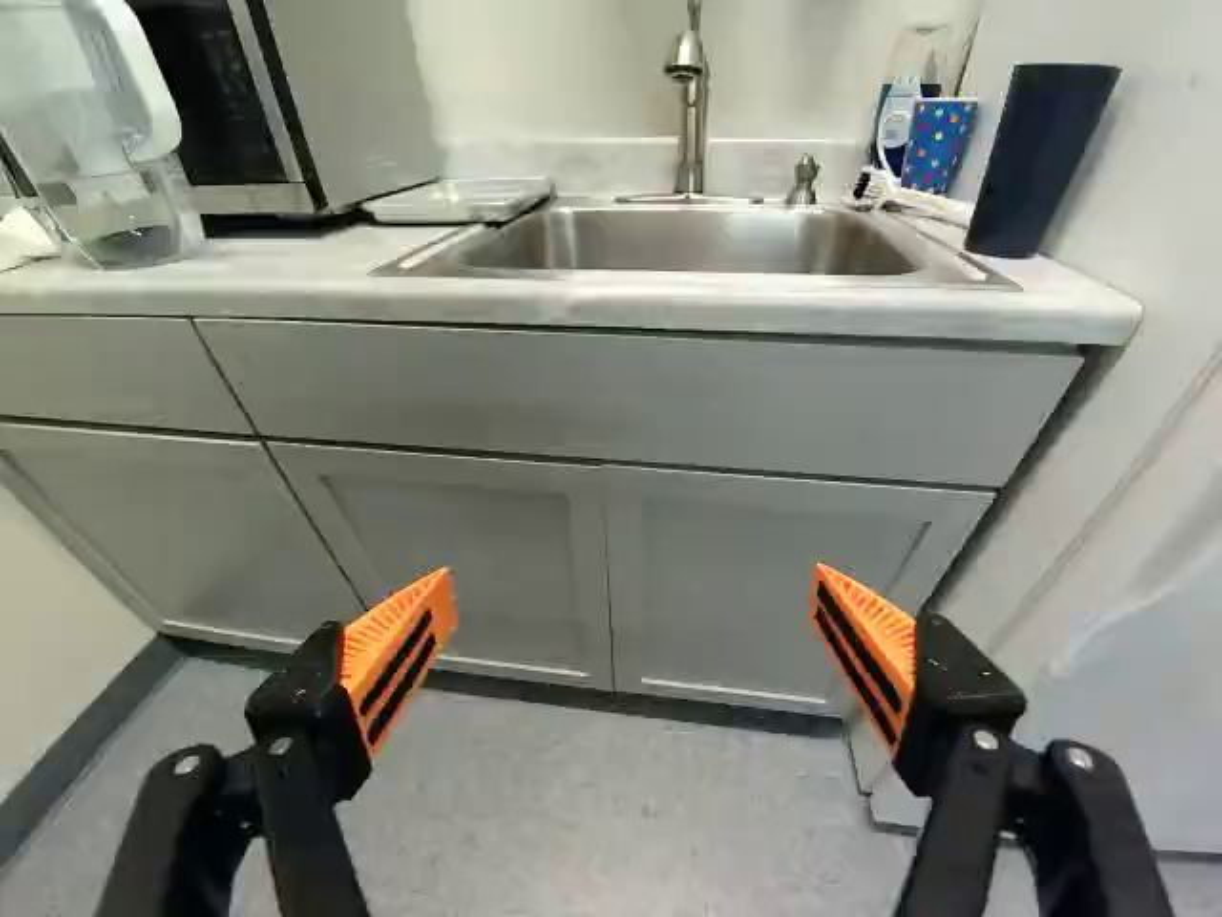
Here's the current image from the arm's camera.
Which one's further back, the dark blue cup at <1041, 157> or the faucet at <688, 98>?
The faucet

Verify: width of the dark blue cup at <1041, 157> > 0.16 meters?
No

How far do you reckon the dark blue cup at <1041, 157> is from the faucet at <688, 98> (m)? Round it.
0.48 meters

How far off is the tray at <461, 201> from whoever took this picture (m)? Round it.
0.69 meters

